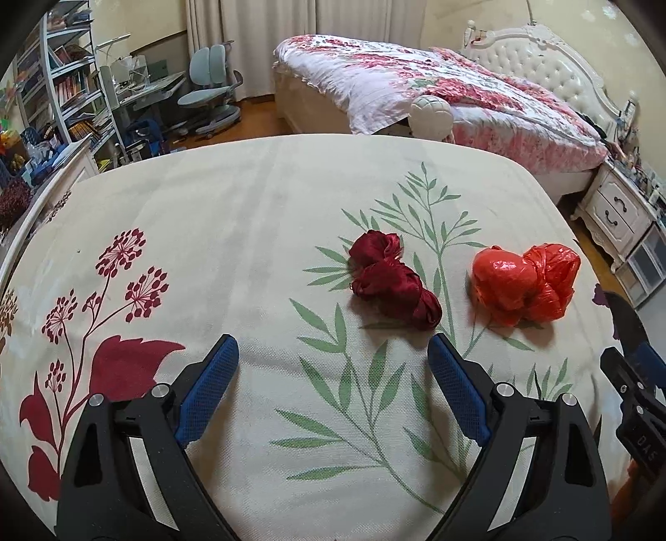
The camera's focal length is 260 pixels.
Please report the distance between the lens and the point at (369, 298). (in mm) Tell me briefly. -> It's roughly 137 millimetres from the lens.
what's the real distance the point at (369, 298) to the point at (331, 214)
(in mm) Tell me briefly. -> It comes to 73 millimetres.
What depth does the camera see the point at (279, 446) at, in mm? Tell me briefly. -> About 93 millimetres from the camera.
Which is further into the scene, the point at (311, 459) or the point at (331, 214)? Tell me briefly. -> The more distant is the point at (331, 214).
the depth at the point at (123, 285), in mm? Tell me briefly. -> The depth is 143 millimetres.
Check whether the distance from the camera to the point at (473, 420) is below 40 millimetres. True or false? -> false
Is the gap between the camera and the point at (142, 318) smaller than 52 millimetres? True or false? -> false
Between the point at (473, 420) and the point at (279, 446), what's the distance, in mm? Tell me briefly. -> ~81 millimetres
